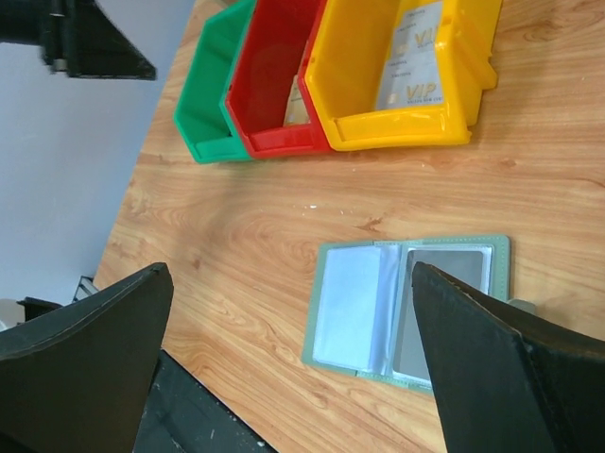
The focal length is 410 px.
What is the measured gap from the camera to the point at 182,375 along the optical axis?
0.459 m

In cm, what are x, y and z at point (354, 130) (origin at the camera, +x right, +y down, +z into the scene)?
(4.2, -7.7, 32.5)

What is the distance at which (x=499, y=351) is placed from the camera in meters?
0.086

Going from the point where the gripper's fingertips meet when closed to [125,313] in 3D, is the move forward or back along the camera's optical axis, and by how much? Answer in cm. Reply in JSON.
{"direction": "back", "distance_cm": 4.1}

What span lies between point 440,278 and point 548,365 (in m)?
0.053

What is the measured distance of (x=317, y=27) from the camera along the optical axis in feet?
1.089

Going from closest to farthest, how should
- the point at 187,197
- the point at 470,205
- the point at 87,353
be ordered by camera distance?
the point at 87,353
the point at 470,205
the point at 187,197

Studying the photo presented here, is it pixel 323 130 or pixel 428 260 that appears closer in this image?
pixel 428 260

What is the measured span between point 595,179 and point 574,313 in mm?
78

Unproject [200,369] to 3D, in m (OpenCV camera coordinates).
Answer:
(-0.112, 0.157, 0.442)

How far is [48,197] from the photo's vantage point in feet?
2.398

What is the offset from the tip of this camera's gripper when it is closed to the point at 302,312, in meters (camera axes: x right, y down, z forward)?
(0.011, 0.060, 0.214)

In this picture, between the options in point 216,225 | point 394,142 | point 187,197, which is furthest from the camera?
point 187,197

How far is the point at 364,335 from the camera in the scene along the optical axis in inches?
11.76

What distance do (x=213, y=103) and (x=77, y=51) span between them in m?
0.189

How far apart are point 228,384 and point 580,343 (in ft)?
1.238

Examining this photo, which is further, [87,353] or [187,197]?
[187,197]

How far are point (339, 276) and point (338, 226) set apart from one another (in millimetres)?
51

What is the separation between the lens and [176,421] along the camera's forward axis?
44.1cm

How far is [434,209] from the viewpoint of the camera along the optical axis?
302mm

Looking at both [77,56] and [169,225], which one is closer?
[77,56]

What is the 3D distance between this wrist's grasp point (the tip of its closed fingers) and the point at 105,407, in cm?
7.0

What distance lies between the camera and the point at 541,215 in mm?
250

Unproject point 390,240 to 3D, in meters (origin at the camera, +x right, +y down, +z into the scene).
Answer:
(0.069, 0.011, 0.321)

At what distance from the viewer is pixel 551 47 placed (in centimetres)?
27.6

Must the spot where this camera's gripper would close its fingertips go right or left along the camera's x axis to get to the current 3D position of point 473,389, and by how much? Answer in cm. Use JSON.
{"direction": "right", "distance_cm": 5.2}

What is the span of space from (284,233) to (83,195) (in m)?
0.545
